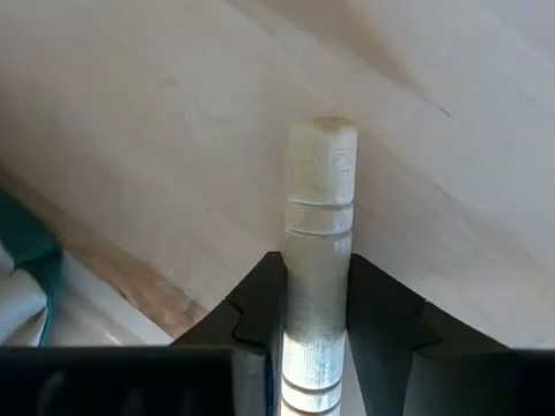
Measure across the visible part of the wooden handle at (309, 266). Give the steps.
Physical size: about 1.6 cm
Edge pixels: (286, 265), (348, 268)
Size in the image = sqrt((348 - 286)^2 + (268 - 265)^2) = 62 px
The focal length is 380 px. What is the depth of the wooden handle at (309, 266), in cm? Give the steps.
Depth = focal length * physical size / size in the image = 380 * 1.6 / 62 = 9.8 cm
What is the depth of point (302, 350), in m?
0.101
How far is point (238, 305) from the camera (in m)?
0.073
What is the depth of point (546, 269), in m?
0.093
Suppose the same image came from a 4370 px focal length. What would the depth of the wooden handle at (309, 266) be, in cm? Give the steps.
Depth = focal length * physical size / size in the image = 4370 * 1.6 / 62 = 112.8 cm
